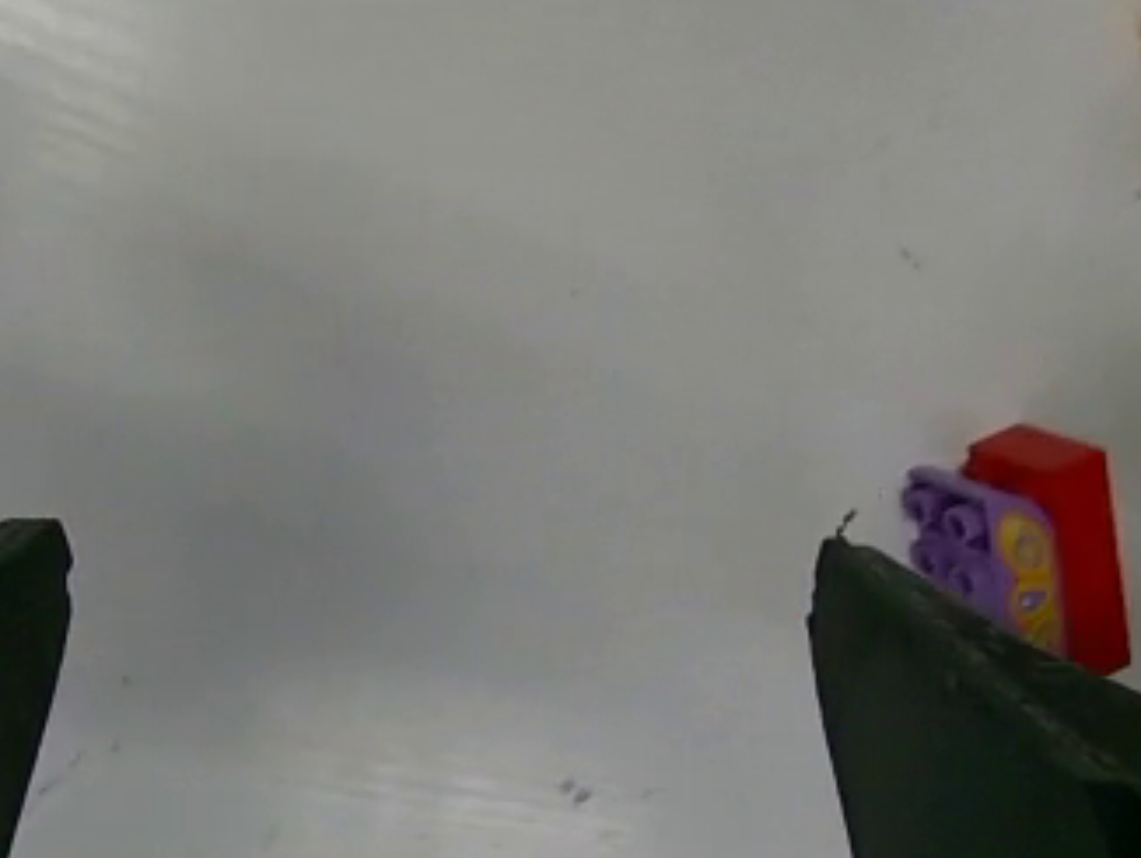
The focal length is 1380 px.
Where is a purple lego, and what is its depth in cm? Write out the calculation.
Position in the image: (981, 537)
Endpoints: (900, 506), (1059, 586)
Size in pixels = √((1059 − 900)² + (586 − 506)²) = 178 px
Real size ≈ 4.4 cm
Depth = focal length × real size ÷ size in pixels = 1380 × 4.4 ÷ 178 = 34.1 cm
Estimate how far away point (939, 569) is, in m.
0.359
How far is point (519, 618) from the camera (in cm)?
33.2
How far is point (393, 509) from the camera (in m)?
0.315
